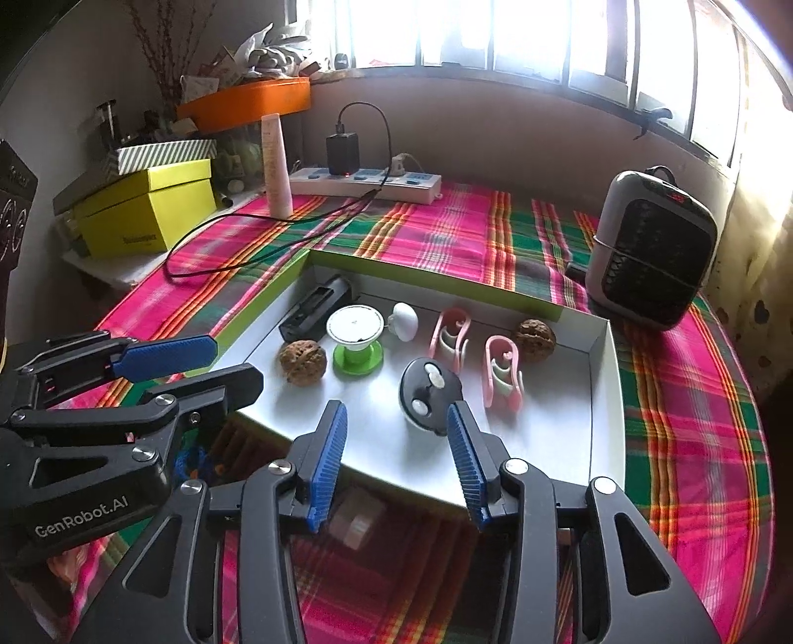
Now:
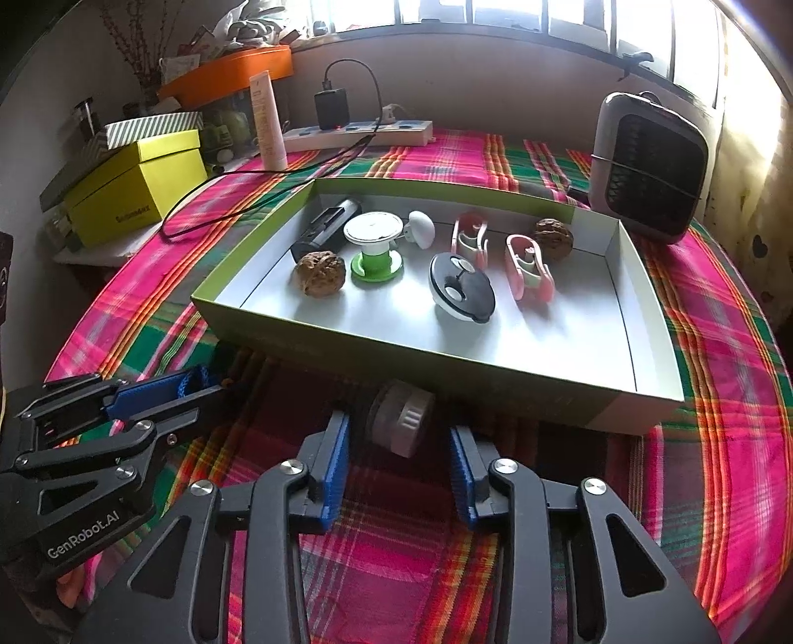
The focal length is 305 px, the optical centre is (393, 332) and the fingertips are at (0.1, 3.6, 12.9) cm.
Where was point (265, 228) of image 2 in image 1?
[258, 301]
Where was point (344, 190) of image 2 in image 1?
[338, 266]
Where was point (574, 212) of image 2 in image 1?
[561, 312]
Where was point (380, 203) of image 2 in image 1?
[369, 285]
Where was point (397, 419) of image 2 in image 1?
[349, 525]
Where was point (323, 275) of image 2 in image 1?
[303, 369]
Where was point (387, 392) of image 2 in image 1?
[344, 500]
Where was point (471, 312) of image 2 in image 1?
[433, 427]
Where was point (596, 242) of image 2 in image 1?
[582, 341]
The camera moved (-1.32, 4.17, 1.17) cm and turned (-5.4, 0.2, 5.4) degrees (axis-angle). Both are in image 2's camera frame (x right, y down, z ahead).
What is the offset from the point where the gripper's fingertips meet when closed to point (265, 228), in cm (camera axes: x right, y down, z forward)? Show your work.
Match in image 1: (258, 301)
Lens distortion: too large to triangulate
Depth ≈ 18.3 cm
Right of the camera ≈ -8.6 cm
Down from the camera ≈ -7.0 cm
From the fingertips = (right, down, depth) − fingertips = (-8.6, -7.0, 18.3) − (0.1, 3.6, 12.9) = (-8.7, -10.6, 5.4) cm
Is that point where the fingertips would close? no
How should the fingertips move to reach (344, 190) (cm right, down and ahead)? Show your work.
Match in image 1: (338, 266)
Lens distortion: too large to triangulate
Depth ≈ 22.3 cm
Right of the camera ≈ -3.9 cm
Down from the camera ≈ -11.3 cm
From the fingertips = (right, down, depth) − fingertips = (-3.9, -11.3, 22.3) − (0.1, 3.6, 12.9) = (-4.0, -14.9, 9.4) cm
Is that point where the fingertips would close? no
